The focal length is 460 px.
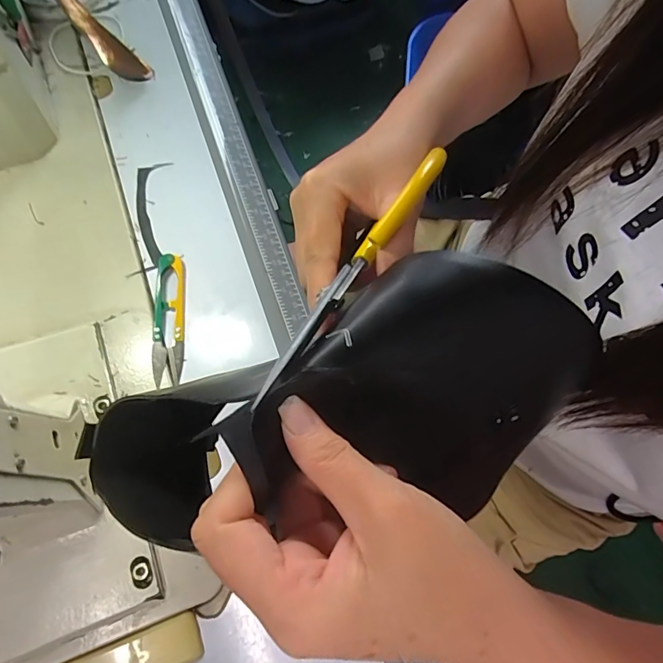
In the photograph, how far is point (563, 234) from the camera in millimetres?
283

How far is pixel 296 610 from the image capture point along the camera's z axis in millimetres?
132

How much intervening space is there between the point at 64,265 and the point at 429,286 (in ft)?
0.99

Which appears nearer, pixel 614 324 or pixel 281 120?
pixel 614 324

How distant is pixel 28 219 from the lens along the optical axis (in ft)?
1.21

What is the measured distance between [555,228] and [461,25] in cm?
18.7

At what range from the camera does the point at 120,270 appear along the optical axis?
36.2 cm

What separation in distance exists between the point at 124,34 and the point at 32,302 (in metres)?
0.27

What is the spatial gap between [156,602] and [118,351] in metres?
0.17

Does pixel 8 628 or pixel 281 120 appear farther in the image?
pixel 281 120

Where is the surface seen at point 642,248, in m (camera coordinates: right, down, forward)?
(0.160, -0.043, 0.234)

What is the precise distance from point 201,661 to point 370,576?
0.749 feet

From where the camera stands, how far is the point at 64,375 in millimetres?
326

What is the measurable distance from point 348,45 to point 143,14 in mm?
985

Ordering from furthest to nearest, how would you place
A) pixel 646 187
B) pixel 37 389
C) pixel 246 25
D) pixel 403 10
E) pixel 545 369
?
pixel 403 10
pixel 246 25
pixel 37 389
pixel 646 187
pixel 545 369

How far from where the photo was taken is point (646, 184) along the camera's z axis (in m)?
0.23

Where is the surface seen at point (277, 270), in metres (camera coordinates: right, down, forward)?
(-0.045, -0.051, 0.380)

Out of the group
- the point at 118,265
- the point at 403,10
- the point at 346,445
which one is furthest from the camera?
the point at 403,10

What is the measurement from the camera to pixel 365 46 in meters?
1.28

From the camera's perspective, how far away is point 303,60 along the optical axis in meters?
1.25

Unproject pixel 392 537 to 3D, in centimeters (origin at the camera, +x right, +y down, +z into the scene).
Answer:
(2.0, 6.6, 14.5)

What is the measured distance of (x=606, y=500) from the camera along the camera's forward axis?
1.302 ft

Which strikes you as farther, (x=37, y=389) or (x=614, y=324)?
(x=37, y=389)
